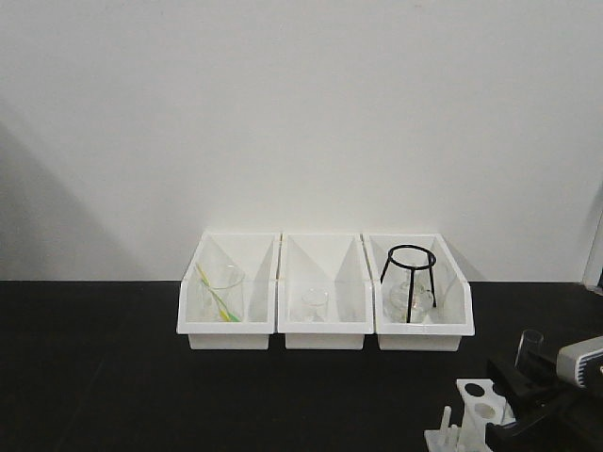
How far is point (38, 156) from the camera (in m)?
0.859
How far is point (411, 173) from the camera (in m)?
0.867
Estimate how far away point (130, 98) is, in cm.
82.3
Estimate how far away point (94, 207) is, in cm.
90.8
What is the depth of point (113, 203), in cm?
90.3
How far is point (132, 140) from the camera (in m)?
0.849
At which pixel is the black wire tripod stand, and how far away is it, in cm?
(411, 257), 92.0 cm
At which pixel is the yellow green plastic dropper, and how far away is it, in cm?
(225, 312), 84.6 cm
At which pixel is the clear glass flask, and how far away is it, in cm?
(398, 284), 94.7 cm
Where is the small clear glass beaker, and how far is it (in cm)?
(314, 300), 88.4 cm
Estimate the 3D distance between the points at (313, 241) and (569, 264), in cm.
52.4
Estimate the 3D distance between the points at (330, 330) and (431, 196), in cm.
33.6
